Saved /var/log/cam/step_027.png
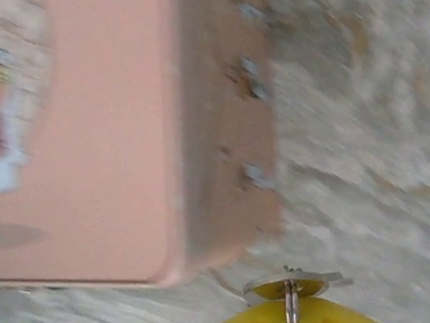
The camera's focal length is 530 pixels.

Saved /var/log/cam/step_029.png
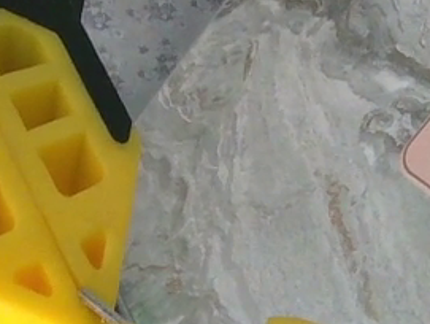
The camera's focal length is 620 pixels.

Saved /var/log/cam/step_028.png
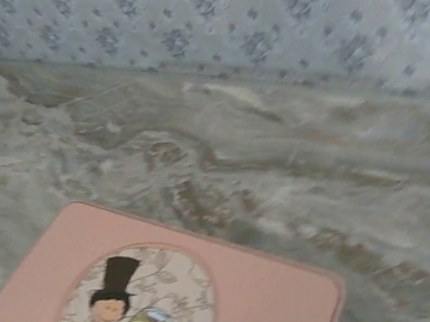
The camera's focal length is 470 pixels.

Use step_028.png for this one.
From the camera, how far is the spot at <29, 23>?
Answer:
73.7 cm.
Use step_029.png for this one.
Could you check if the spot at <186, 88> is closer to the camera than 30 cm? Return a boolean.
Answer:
false
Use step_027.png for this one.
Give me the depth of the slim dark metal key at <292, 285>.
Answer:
Roughly 8.8 cm.
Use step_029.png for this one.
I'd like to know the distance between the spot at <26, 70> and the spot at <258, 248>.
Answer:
Approximately 42.3 cm.
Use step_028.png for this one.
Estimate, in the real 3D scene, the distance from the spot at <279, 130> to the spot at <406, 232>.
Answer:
18.0 cm
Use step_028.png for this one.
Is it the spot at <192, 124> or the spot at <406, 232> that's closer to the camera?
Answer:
Pretty sure it's the spot at <406, 232>.
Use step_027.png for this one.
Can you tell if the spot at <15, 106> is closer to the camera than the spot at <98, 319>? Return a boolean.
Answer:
true
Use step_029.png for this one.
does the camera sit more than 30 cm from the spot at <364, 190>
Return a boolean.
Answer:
true
